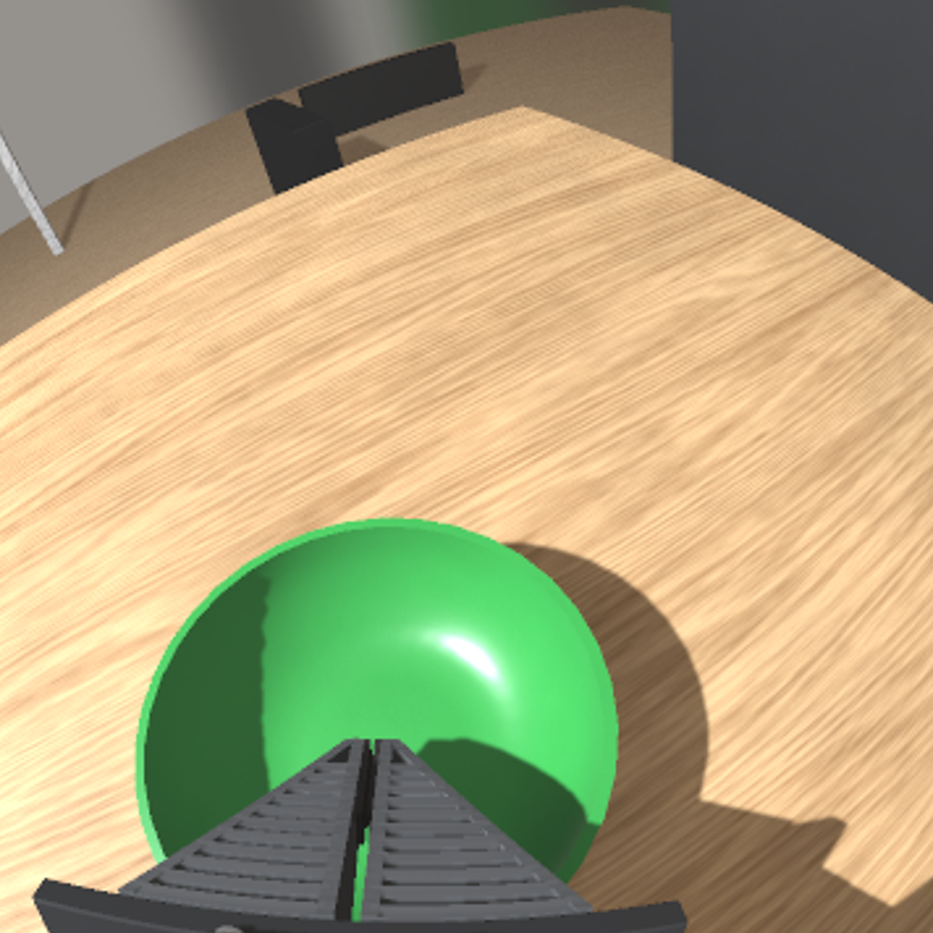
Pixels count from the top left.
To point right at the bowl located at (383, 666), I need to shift 0.1 inches to the right and 0.3 inches up.
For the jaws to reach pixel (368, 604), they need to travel 0.1 inches to the left, 1.0 inches up and 1.6 inches forward.
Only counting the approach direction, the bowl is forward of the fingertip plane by 1.3 inches.
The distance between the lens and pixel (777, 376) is 8.5 inches.
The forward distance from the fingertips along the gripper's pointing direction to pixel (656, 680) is 0.7 inches.
